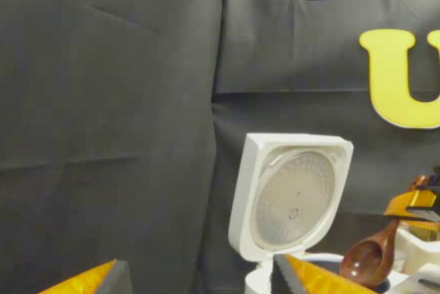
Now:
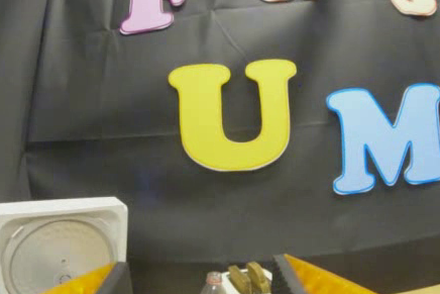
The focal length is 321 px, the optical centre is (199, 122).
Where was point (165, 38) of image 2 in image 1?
[350, 4]
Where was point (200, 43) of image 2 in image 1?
[384, 11]
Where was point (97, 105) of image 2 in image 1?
[291, 62]
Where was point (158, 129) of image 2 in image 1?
[349, 85]
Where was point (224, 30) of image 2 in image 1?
[405, 1]
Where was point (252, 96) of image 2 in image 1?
[434, 61]
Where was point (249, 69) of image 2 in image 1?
[431, 37]
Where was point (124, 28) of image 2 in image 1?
out of view
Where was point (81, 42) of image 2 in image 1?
[268, 4]
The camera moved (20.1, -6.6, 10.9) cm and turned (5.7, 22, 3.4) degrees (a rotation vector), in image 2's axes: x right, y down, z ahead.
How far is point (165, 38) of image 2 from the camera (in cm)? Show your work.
In image 1: (350, 4)
Lens distortion: too large to triangulate
Estimated depth ≈ 96.6 cm
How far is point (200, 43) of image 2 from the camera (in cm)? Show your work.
In image 1: (384, 11)
Lens distortion: too large to triangulate
Estimated depth ≈ 93.7 cm
